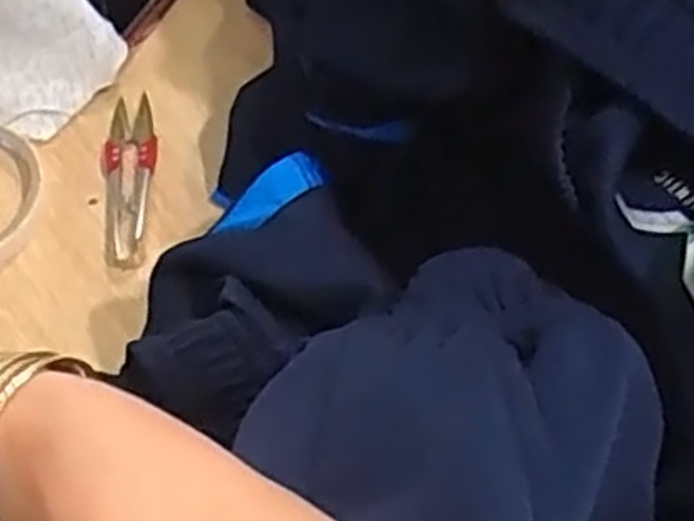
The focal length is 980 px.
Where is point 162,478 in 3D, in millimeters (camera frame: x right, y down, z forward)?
(-33, 39, 173)

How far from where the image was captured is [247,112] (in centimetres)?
46.9

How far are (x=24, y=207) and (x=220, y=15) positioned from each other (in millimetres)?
157

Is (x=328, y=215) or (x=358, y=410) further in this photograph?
(x=328, y=215)

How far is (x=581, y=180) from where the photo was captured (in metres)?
0.303

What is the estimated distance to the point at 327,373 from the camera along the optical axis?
266 mm

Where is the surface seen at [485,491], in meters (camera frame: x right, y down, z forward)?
(0.032, 0.055, 0.238)

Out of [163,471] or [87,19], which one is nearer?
[163,471]

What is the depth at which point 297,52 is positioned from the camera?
441 mm

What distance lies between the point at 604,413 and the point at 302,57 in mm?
237

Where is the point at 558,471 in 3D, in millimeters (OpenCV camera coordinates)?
(51, 51, 245)

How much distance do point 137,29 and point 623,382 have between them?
0.356 meters

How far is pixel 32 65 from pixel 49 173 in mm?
64

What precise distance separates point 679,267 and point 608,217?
2.7cm

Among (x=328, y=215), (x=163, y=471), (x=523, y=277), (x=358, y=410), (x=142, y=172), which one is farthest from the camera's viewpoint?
(x=142, y=172)

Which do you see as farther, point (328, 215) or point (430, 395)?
point (328, 215)

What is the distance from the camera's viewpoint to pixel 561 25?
30.6 centimetres

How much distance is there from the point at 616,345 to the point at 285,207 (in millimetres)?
163

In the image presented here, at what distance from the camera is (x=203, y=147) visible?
489mm

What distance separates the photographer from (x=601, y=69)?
307mm

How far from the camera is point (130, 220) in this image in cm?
47.1

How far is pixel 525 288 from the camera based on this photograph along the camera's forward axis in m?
0.296

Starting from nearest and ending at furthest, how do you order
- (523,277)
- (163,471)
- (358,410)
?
(163,471) → (358,410) → (523,277)
